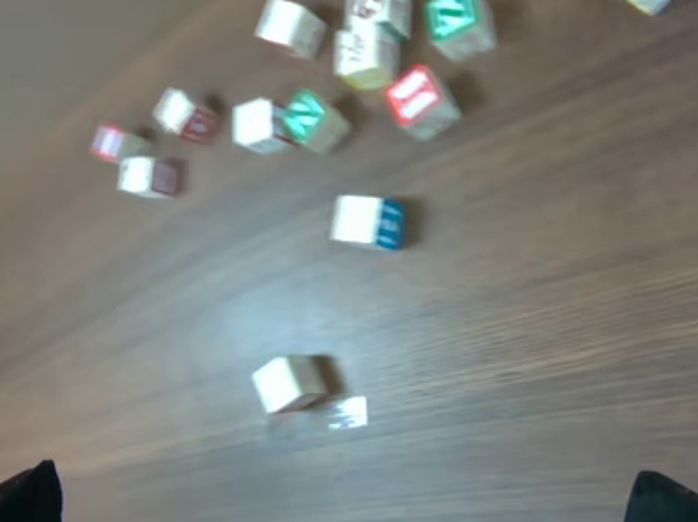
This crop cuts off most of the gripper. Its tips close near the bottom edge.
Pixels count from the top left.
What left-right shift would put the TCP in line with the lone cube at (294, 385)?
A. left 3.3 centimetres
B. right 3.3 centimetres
A. left 3.3 centimetres
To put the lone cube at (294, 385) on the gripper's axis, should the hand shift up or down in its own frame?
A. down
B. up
A. down
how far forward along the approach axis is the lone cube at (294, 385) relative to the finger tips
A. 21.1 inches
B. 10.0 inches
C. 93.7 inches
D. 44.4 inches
B. 10.0 inches
